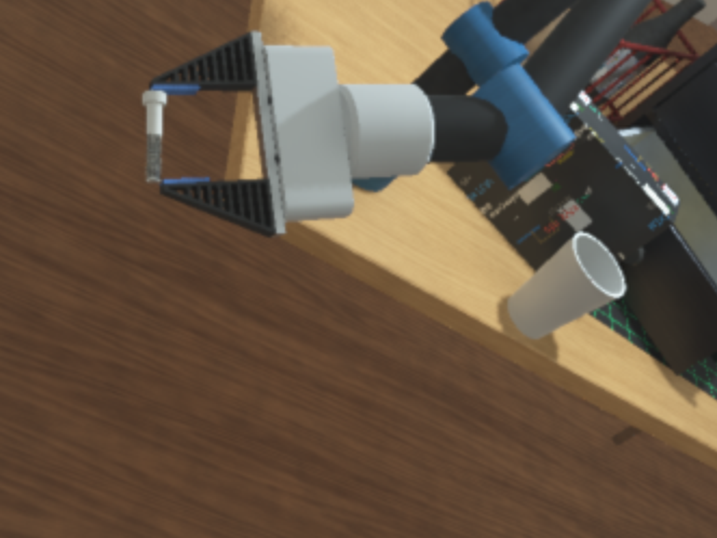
1. i need the depth for the box @ (x=575, y=193)
I need it in meters.
1.06 m.
2. Can you tell me whether the cup @ (x=566, y=288) or pixel (x=180, y=227) is closer to the camera?
The cup @ (x=566, y=288).
3. What depth does the camera see pixel (x=569, y=150) at? I need it in meters.
1.04 m.
4. What's the depth of pixel (x=646, y=154) in this frame? I need it in meters.
1.36 m.
5. Compare the depth of pixel (x=456, y=351) and pixel (x=225, y=245); which is closer to the camera?
Pixel (x=225, y=245).
6. Which object has the greater depth, pixel (x=452, y=348) or pixel (x=346, y=199)?
Pixel (x=452, y=348).
7. Tell me the distance between the cup @ (x=566, y=288) and pixel (x=646, y=154). I need it in meters.
0.46 m.
